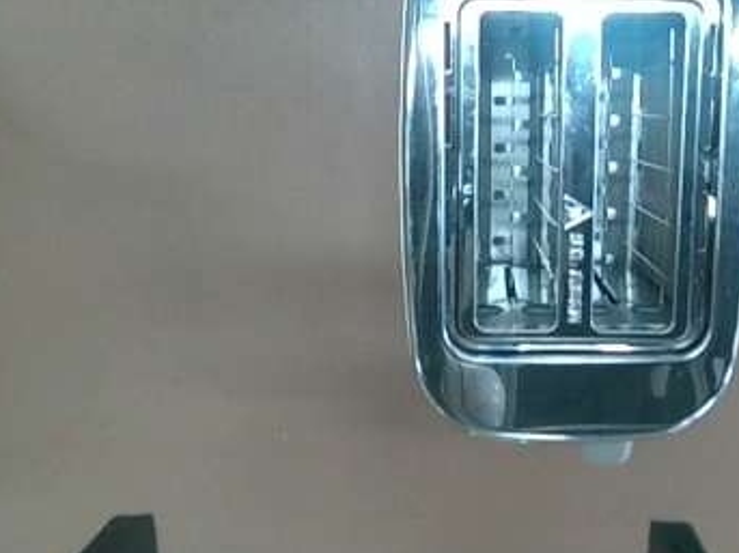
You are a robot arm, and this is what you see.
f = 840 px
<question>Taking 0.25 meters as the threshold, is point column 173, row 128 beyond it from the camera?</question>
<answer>yes</answer>
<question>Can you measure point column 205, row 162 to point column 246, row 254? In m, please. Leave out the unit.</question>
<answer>0.066</answer>
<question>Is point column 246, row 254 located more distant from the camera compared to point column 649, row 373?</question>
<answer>yes</answer>
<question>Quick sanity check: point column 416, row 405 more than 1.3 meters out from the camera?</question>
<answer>no</answer>
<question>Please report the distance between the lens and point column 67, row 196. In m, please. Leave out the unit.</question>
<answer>0.574</answer>
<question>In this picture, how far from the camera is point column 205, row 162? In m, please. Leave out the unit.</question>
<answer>0.559</answer>
